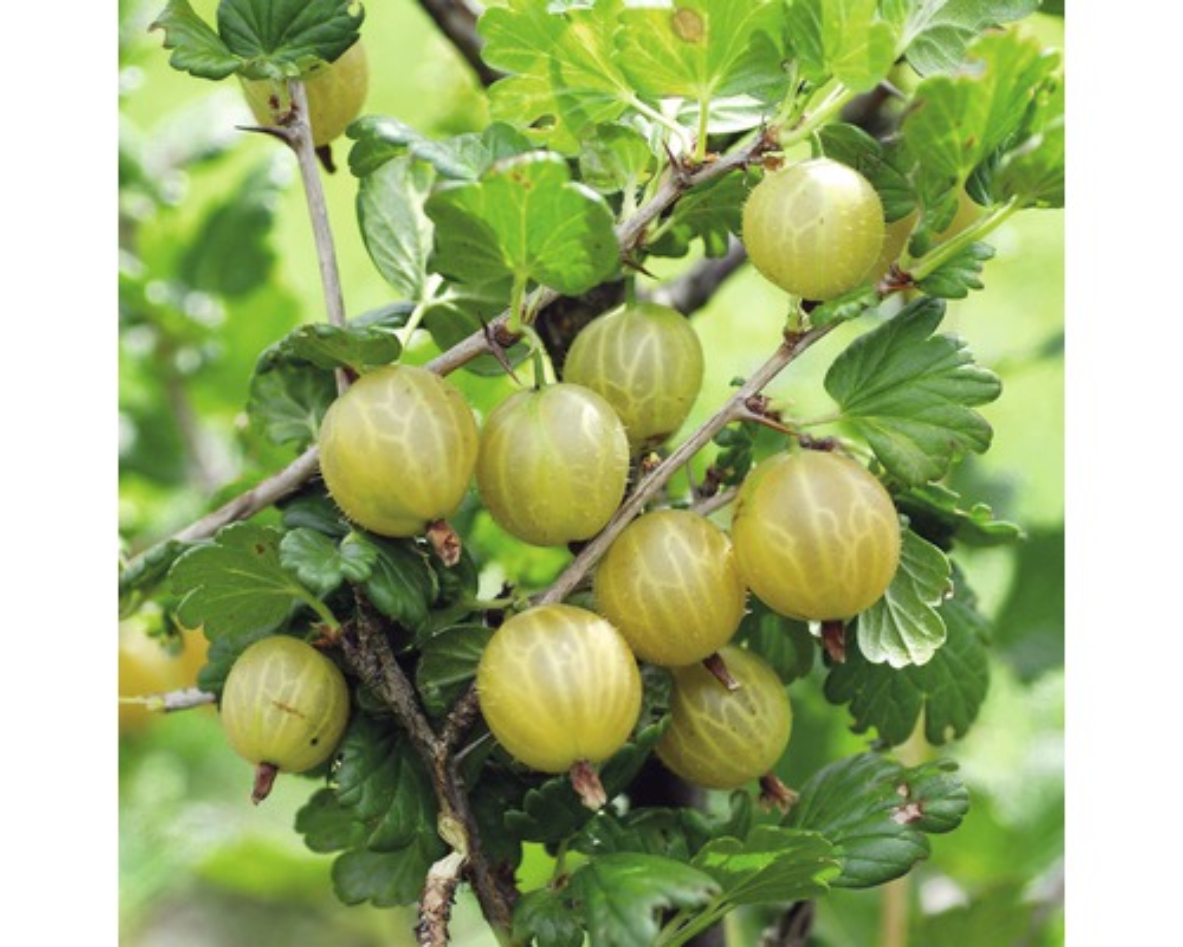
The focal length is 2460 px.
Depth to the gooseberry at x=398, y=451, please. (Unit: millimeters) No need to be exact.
about 297 millimeters

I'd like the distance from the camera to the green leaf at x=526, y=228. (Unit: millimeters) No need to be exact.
about 289 millimeters

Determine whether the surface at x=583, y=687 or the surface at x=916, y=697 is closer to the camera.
the surface at x=583, y=687

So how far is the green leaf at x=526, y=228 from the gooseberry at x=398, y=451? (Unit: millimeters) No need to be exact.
about 31 millimeters

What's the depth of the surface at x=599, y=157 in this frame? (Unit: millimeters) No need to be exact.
about 318 millimeters

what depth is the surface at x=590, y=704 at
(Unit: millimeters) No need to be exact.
about 295 millimeters

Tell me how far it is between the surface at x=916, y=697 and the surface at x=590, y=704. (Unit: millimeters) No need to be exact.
about 76 millimeters

